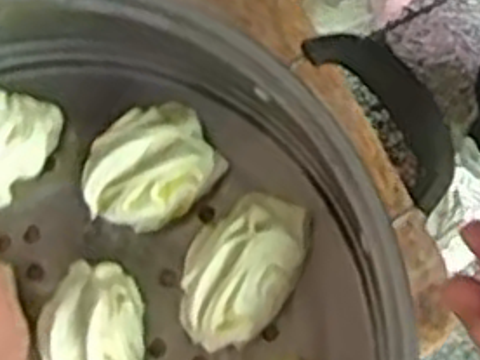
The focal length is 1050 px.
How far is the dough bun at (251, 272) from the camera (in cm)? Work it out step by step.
Opposite edges: (271, 196), (206, 352)
Real span ≈ 7.3 cm
Apparent span = sqrt((271 - 206)^2 + (352 - 196)^2) = 169 px
Depth = focal length * real span / apparent span = 1050 * 7.3 / 169 = 45.4 cm
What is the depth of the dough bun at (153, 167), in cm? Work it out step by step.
Opposite edges: (86, 207), (205, 133)
Real span ≈ 6.2 cm
Apparent span = sqrt((205 - 86)^2 + (207 - 133)^2) = 140 px
Depth = focal length * real span / apparent span = 1050 * 6.2 / 140 = 46.5 cm
